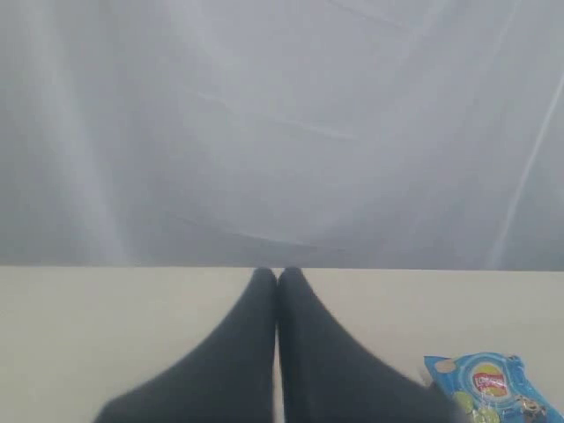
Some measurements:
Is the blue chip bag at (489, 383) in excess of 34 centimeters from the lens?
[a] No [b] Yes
b
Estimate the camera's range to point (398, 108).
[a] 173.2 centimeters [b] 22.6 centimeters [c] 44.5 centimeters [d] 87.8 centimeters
d
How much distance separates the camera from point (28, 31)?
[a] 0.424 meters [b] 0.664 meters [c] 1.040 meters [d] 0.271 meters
b
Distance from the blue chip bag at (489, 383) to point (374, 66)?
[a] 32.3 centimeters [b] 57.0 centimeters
b
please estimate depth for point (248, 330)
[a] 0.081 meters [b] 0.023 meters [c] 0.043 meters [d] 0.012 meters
a
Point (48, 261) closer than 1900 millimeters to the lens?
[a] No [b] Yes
b
